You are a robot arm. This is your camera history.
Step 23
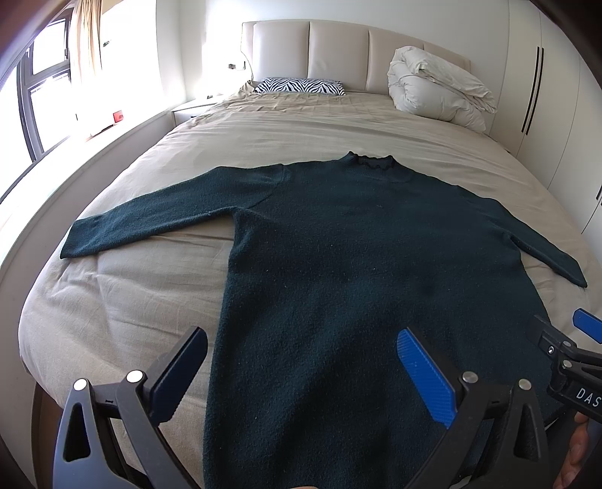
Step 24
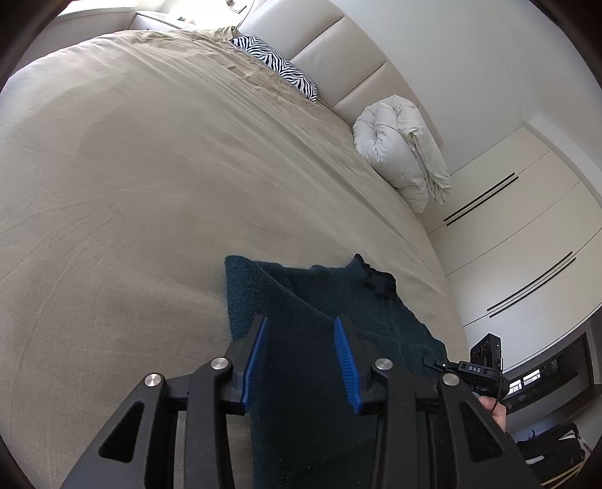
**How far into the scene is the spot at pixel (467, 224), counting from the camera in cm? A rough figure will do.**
176 centimeters

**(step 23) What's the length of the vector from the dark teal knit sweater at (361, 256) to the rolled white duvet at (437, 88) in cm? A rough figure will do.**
130 centimeters

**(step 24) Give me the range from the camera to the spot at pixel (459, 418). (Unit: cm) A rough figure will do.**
4 centimeters

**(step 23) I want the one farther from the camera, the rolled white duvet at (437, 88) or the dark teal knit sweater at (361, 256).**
The rolled white duvet

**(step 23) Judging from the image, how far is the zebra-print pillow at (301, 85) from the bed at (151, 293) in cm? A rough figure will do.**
163 centimeters

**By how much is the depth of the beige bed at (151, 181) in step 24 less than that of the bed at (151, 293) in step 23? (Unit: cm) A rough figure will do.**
7 centimeters

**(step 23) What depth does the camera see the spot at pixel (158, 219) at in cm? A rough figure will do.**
30 centimeters

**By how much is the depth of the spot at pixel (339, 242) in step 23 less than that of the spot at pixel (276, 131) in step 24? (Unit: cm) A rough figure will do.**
12 centimeters

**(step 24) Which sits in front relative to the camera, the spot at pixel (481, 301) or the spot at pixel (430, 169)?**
The spot at pixel (430, 169)

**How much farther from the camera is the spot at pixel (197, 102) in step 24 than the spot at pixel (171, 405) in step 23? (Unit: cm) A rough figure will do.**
17 centimeters

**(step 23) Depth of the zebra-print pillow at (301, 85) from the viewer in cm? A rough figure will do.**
126 centimeters

